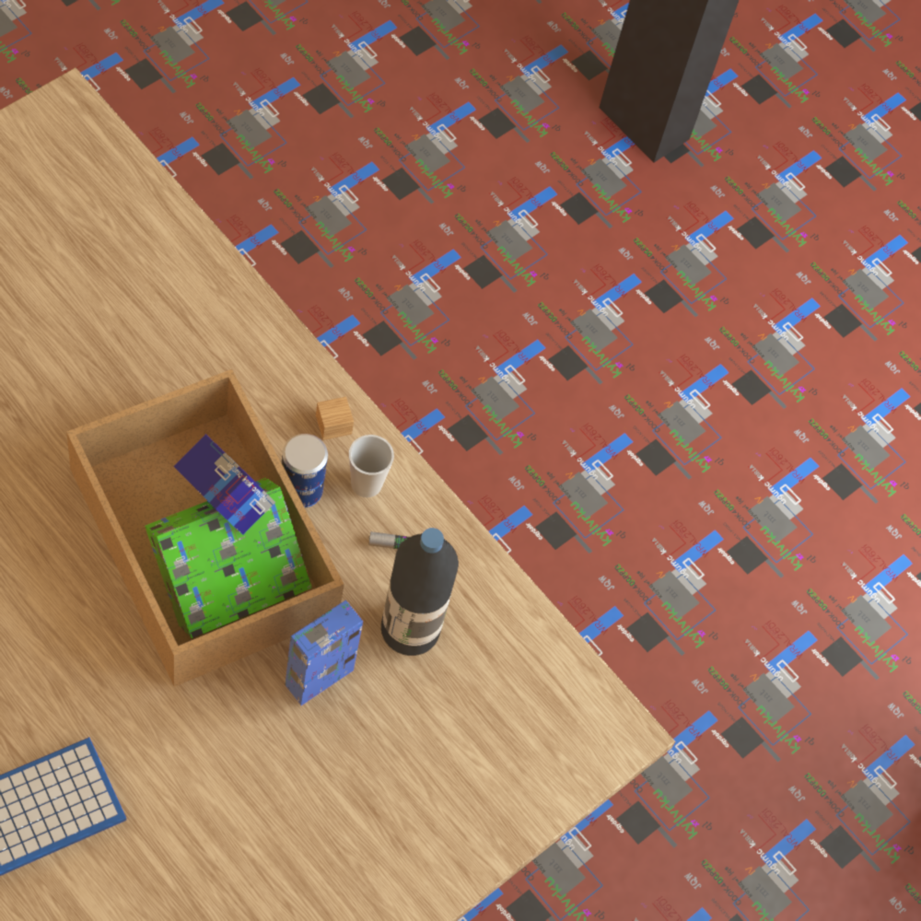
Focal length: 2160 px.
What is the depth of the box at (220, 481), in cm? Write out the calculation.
True span ≈ 14.2 cm
Endpoints: (189, 450), (258, 518)
Apparent span = √((258 − 189)² + (518 − 450)²) = 97 px
Depth = focal length × true span / apparent span = 2160 × 14.2 / 97 = 316.2 cm
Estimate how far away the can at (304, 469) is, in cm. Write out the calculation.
True span ≈ 6.0 cm
Endpoints: (289, 477), (326, 459)
Apparent span = √((326 − 289)² + (477 − 459)²) = 41 px
Depth = focal length × true span / apparent span = 2160 × 6.0 / 41 = 316.1 cm
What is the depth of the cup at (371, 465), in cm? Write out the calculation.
True span ≈ 9.6 cm
Endpoints: (371, 435), (371, 496)
Apparent span = 496 − 435 = 61 px
Depth = focal length × true span / apparent span = 2160 × 9.6 / 61 = 339.9 cm
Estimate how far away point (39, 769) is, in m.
2.98
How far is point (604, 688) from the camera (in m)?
3.16
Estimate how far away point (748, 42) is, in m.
4.53
